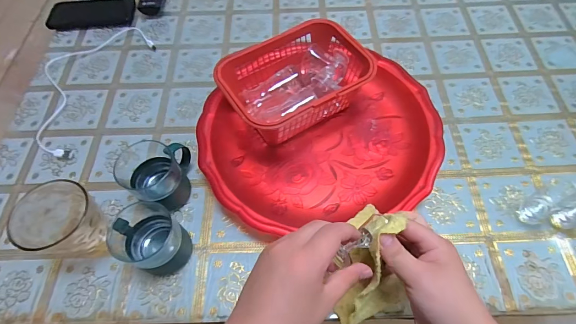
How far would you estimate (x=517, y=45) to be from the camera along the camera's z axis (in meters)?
0.615

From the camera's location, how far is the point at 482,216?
435mm

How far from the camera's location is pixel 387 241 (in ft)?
0.949

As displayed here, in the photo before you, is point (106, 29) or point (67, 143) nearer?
point (67, 143)

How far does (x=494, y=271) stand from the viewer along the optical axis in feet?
1.296

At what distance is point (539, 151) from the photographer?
487 mm

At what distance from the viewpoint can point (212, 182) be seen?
1.446 feet

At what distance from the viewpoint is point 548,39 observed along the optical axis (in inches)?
24.52

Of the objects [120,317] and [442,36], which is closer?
[120,317]

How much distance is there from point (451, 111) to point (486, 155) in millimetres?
97

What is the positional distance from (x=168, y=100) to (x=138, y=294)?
1.059 feet

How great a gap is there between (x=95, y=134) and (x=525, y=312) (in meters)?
0.674

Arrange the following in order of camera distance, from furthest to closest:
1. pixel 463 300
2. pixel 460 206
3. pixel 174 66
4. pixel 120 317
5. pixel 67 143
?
pixel 174 66 > pixel 67 143 > pixel 460 206 > pixel 120 317 > pixel 463 300

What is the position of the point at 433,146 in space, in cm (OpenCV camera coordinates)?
(21.2, -2.2, 45.4)

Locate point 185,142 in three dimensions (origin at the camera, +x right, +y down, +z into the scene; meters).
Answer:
(-0.165, -0.030, 0.526)

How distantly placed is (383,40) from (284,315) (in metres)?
0.571

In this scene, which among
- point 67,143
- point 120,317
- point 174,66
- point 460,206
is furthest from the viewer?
point 174,66

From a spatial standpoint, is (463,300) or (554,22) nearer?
(463,300)

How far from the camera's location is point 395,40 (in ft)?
2.085

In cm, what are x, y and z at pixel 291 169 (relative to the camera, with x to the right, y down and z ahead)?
(0.6, 1.3, 48.4)

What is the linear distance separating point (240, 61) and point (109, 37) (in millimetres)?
358

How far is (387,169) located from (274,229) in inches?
7.70

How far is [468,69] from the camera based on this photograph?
1.930ft
